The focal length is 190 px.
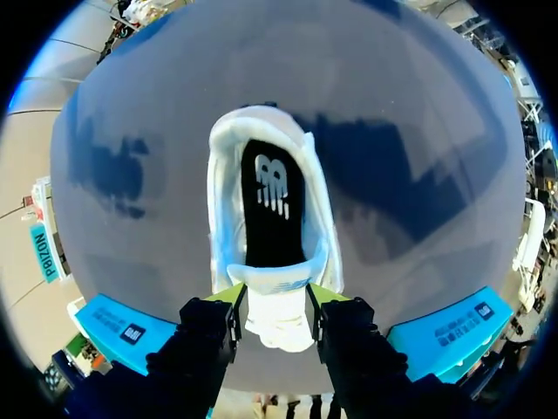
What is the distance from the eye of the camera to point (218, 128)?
85 mm

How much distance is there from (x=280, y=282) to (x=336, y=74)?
22.8 cm

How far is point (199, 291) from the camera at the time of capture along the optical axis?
257 mm

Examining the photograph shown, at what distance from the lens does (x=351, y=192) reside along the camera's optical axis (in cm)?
20.0

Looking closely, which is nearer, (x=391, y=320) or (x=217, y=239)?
(x=217, y=239)

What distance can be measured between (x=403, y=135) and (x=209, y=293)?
0.353 m

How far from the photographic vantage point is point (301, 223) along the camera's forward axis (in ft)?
0.543

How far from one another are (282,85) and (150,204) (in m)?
0.242

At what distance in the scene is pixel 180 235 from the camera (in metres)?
0.235

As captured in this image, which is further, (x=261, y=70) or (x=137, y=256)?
(x=137, y=256)

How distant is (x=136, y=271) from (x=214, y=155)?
0.318 metres

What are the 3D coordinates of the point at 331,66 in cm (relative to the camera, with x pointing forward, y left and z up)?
(16.3, -6.6, 17.8)

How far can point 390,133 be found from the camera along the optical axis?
0.582 ft

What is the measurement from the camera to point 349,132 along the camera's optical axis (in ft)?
0.602

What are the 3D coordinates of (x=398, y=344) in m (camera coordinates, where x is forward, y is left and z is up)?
(0.208, -0.210, -0.226)

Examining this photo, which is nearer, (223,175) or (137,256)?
(223,175)

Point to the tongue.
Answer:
[277,317]

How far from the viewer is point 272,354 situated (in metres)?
0.284
